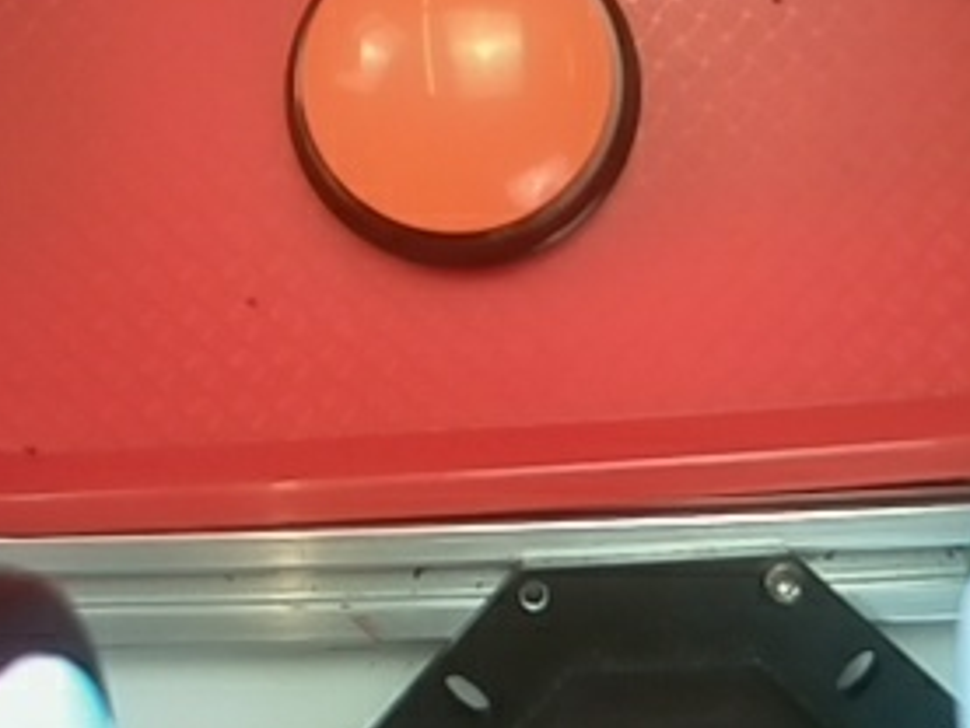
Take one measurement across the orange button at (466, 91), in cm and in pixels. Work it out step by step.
True span ≈ 8.2 cm
Endpoints: (288, 91), (635, 91)
Span in the image = 635 − 288 = 347 px
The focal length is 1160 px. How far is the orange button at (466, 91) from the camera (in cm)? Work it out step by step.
Distance = focal length × true span / span in the image = 1160 × 8.2 / 347 = 27.4 cm
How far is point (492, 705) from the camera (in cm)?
26.9
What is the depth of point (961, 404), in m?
0.30
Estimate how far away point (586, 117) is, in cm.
27.2
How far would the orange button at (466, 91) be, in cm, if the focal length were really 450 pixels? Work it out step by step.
Distance = focal length × true span / span in the image = 450 × 8.2 / 347 = 10.6 cm
